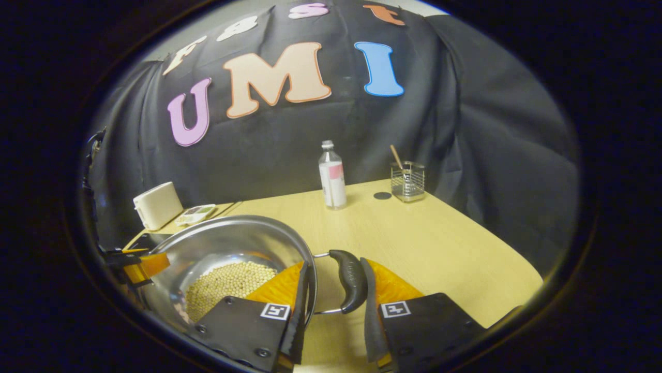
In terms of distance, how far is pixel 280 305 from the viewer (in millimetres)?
63

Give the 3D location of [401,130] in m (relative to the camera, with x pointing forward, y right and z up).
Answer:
(0.538, 0.254, 0.249)

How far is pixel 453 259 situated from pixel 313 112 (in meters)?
0.585

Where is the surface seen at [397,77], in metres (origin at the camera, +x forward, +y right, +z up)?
(0.443, 0.245, 0.474)

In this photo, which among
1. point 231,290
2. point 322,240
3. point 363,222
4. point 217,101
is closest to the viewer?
point 231,290

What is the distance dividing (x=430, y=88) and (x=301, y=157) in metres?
0.596

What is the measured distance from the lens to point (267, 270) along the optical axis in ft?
0.656

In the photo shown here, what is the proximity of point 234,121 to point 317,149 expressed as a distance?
33.5 cm

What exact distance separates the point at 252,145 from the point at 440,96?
2.549ft

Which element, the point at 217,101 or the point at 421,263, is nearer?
the point at 421,263

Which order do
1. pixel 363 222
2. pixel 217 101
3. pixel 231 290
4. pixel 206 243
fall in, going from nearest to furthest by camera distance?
1. pixel 231 290
2. pixel 206 243
3. pixel 363 222
4. pixel 217 101

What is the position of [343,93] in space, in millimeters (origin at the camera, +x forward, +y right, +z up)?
(471, 37, 371)

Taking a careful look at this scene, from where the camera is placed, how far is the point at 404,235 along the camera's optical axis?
11.69 inches

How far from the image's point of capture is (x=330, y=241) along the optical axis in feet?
1.058

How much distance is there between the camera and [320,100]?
1.567ft

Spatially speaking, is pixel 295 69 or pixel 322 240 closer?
pixel 322 240

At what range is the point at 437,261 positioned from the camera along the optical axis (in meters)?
0.209

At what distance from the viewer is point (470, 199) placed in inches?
22.17

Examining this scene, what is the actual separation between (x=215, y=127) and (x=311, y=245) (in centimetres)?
57.5

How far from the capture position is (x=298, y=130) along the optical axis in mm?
518

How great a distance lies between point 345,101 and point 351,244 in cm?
49.4

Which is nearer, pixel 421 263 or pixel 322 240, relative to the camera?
pixel 421 263

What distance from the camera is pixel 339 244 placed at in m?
0.309
